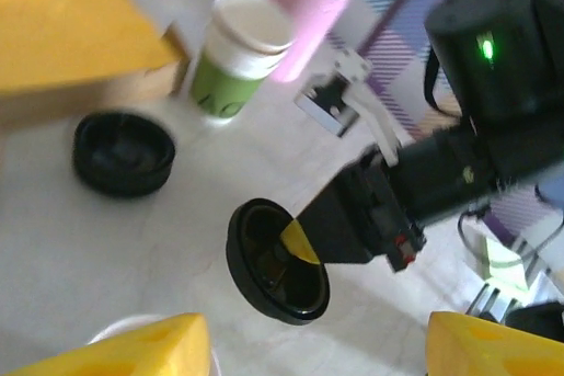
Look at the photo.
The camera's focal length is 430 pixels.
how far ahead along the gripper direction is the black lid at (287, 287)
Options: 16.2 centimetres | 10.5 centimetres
16.2 centimetres
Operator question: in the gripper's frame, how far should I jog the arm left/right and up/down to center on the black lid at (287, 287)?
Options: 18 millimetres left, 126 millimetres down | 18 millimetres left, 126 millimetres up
18 millimetres left, 126 millimetres down
